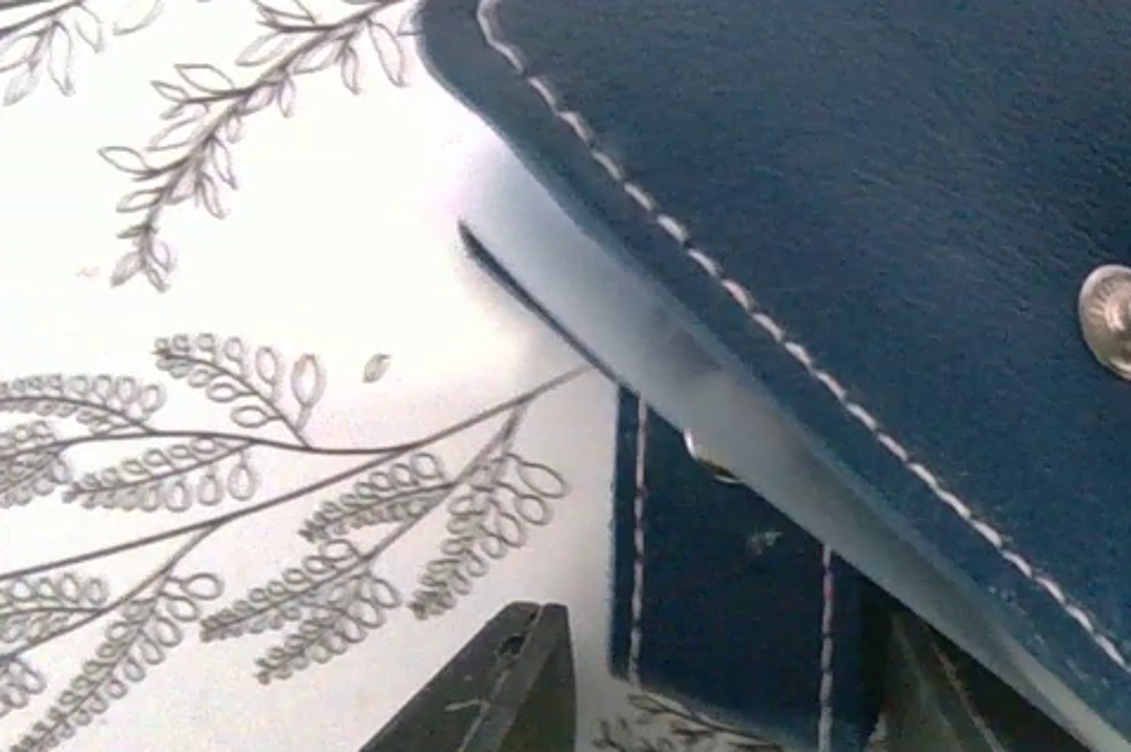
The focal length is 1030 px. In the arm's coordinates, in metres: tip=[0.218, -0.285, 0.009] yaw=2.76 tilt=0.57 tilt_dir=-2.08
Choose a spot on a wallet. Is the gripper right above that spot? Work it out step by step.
Wallet: at (999, 188)
Going straight down, the gripper lands at: (734, 662)
Offset right in the picture ≈ 0.018 m
Offset up in the picture ≈ 0.038 m
Picture right, in the arm's axes = (cos(yaw), sin(yaw)) = (cos(2.76), sin(2.76)) = (-0.928, 0.372)
Picture up, in the arm's axes = (-sin(yaw), cos(yaw)) = (-0.372, -0.928)
Move = offset right * picture right + offset up * picture up = 0.018 * (-0.928, 0.372) + 0.038 * (-0.372, -0.928) = (-0.031, -0.029) m
New position = tip + move = (0.218, -0.285) + (-0.031, -0.029) = (0.187, -0.314) m
Length of the move = sqrt((-0.031)^2 + (-0.029)^2) = 0.042 m
Lined up (within 0.02 m)? 0.042 >= 0.02, so no
